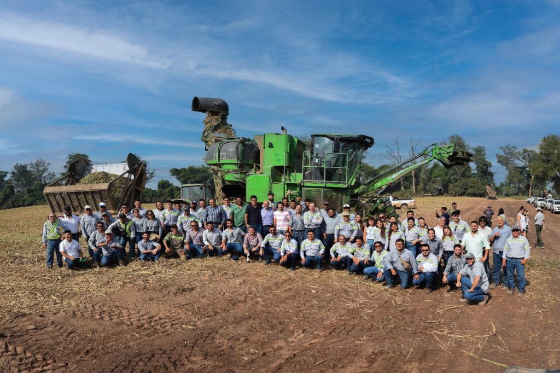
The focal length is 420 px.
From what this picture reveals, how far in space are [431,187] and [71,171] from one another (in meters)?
57.1

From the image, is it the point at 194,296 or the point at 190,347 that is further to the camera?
the point at 194,296

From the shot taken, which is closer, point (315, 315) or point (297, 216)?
point (315, 315)

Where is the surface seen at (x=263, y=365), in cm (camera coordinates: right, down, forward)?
(-24, 256, 599)

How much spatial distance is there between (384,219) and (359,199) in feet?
6.92

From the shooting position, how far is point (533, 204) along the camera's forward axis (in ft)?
152

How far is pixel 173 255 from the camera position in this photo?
1194cm

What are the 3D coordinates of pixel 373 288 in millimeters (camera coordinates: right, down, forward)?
(2109, 2307, 9453)

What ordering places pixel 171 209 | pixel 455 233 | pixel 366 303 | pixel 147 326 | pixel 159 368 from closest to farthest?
1. pixel 159 368
2. pixel 147 326
3. pixel 366 303
4. pixel 455 233
5. pixel 171 209

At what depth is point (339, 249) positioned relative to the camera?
10609 mm

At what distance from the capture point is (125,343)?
6520mm

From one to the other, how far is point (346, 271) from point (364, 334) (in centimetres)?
360

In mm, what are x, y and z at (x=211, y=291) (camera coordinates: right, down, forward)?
(-1479, 2257, 9008)

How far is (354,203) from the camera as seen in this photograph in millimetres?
13258

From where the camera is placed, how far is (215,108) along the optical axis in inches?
651

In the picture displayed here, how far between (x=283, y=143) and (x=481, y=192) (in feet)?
188

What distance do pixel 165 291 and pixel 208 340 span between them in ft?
8.16

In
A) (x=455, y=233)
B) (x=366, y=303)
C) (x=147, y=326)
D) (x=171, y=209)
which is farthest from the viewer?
(x=171, y=209)

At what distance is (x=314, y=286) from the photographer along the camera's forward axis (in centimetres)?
941

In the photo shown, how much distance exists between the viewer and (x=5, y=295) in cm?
835

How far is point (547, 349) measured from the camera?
643 centimetres

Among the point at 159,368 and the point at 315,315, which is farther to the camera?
the point at 315,315

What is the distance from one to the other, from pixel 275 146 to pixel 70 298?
25.7ft
